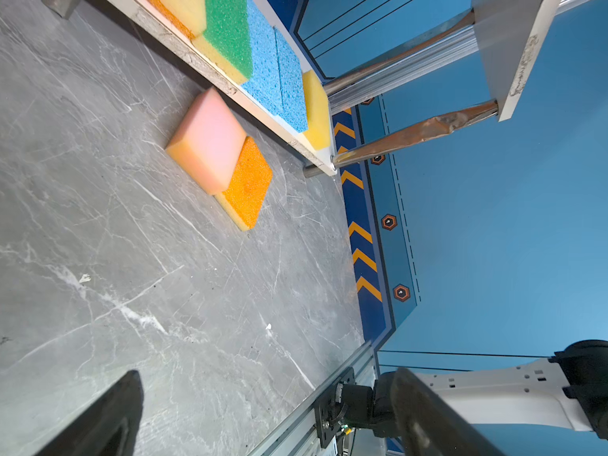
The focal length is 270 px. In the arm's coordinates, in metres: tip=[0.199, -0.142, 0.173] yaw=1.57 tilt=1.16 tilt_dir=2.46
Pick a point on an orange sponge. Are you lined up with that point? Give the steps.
Orange sponge: pixel (242, 198)
Where the gripper would land if it went straight down: (64, 360)
Error right in the picture ≈ 0.156 m
Error up in the picture ≈ 0.168 m
Picture right, in the arm's axes = (cos(yaw), sin(yaw)) = (cos(1.57), sin(1.57)) = (0.001, 1.000)
Picture up, in the arm's axes = (-sin(yaw), cos(yaw)) = (-1.000, 0.001)
Move = error right · picture right + error up · picture up = 0.156 · (0.001, 1.000) + 0.168 · (-1.000, 0.001) = (-0.168, 0.156) m
Goal = tip + move = (0.199, -0.142) + (-0.168, 0.156) = (0.031, 0.014) m
Distance to move = √((-0.168)² + 0.156²) = 0.229 m
Lined up (within 0.02 m)? 0.229 ≥ 0.02, so no
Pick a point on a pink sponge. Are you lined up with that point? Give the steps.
Pink sponge: pixel (205, 144)
Where the gripper would land if it went straight down: (64, 360)
Error right in the picture ≈ 0.079 m
Error up in the picture ≈ 0.196 m
Picture right, in the arm's axes = (cos(yaw), sin(yaw)) = (cos(1.57), sin(1.57)) = (0.001, 1.000)
Picture up, in the arm's axes = (-sin(yaw), cos(yaw)) = (-1.000, 0.001)
Move = error right · picture right + error up · picture up = 0.079 · (0.001, 1.000) + 0.196 · (-1.000, 0.001) = (-0.196, 0.079) m
Goal = tip + move = (0.199, -0.142) + (-0.196, 0.079) = (0.003, -0.063) m
Distance to move = √((-0.196)² + 0.079²) = 0.211 m
Lined up (within 0.02 m)? 0.211 ≥ 0.02, so no
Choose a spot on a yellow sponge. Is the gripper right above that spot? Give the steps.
Yellow sponge: pixel (316, 99)
Where the gripper would land if it went straight down: (64, 360)
Error right in the picture ≈ 0.255 m
Error up in the picture ≈ 0.357 m
Picture right, in the arm's axes = (cos(yaw), sin(yaw)) = (cos(1.57), sin(1.57)) = (0.001, 1.000)
Picture up, in the arm's axes = (-sin(yaw), cos(yaw)) = (-1.000, 0.001)
Move = error right · picture right + error up · picture up = 0.255 · (0.001, 1.000) + 0.357 · (-1.000, 0.001) = (-0.357, 0.255) m
Goal = tip + move = (0.199, -0.142) + (-0.357, 0.255) = (-0.158, 0.113) m
Distance to move = √((-0.357)² + 0.255²) = 0.439 m
Lined up (within 0.02 m)? 0.439 ≥ 0.02, so no
